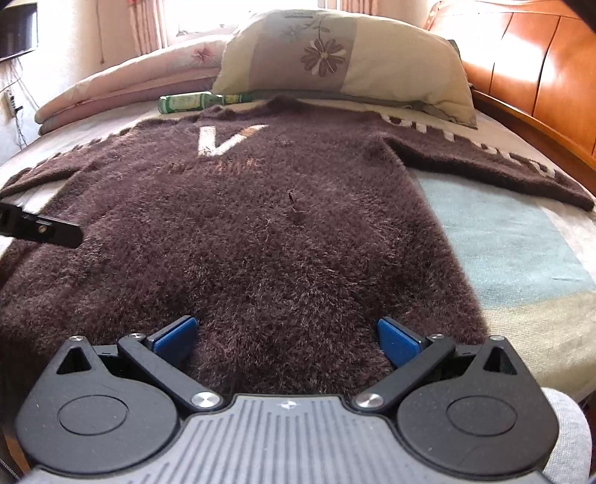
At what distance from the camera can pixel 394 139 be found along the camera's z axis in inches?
11.47

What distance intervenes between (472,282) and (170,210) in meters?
0.245

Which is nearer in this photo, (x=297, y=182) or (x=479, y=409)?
(x=479, y=409)

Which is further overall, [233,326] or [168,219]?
[168,219]

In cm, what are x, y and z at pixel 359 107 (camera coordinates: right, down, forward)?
(15.3, -32.1, 53.0)

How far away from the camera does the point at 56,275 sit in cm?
16.5

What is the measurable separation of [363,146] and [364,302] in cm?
21.6

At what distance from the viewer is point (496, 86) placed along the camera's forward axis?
60.8 centimetres

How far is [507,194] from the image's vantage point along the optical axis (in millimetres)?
253

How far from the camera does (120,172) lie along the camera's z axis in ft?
0.973

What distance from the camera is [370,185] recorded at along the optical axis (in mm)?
240

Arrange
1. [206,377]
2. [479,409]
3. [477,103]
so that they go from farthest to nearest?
[477,103] → [206,377] → [479,409]

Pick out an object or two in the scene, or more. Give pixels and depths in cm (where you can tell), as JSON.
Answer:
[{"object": "green bottle", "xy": [186, 101], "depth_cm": 56.7}, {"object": "floral pillow", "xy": [335, 60], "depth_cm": 51.3}, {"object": "orange wooden headboard", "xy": [540, 67]}, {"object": "fuzzy dark brown sweater", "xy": [261, 231], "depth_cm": 19.2}]

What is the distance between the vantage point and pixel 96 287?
0.518 ft

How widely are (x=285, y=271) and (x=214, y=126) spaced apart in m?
0.324

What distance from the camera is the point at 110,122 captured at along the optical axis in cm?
63.2

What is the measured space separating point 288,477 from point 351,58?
690 millimetres

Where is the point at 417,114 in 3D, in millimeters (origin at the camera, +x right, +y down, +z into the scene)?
(290, -318, 521)
